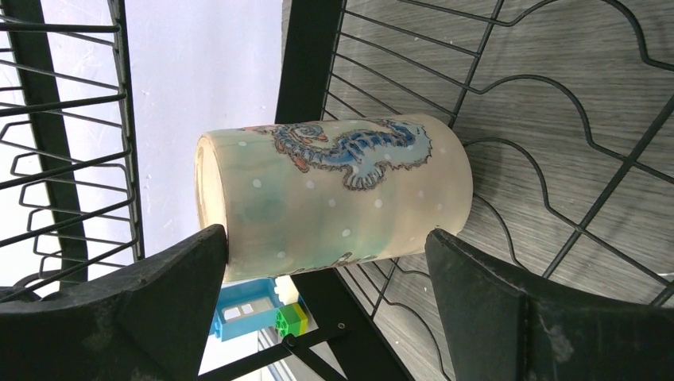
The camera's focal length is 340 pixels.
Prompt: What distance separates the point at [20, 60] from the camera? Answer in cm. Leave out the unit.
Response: 20.2

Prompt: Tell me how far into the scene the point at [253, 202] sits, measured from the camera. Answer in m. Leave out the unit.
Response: 0.141

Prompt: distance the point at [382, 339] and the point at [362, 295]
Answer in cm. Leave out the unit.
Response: 4.3

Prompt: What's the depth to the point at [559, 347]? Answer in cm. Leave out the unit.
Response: 6.3

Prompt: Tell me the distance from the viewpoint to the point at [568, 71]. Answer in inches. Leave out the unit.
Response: 6.5

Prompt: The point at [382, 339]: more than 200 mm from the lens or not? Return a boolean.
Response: True

